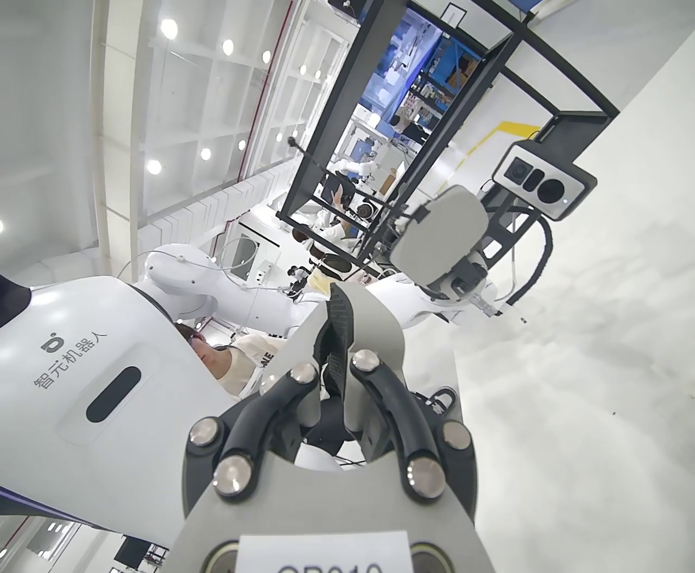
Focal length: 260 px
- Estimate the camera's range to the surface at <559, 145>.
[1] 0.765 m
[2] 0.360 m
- [1] 0.765 m
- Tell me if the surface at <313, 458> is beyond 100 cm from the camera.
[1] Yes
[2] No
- [2] No
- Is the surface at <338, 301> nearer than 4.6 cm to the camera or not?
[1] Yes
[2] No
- [2] No
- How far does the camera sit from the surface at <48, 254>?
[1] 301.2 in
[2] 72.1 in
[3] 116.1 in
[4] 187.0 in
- [3] 116.1 in
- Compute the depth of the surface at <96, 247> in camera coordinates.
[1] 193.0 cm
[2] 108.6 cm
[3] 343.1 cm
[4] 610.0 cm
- [3] 343.1 cm
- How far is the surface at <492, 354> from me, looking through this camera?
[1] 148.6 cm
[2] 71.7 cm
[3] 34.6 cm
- [3] 34.6 cm
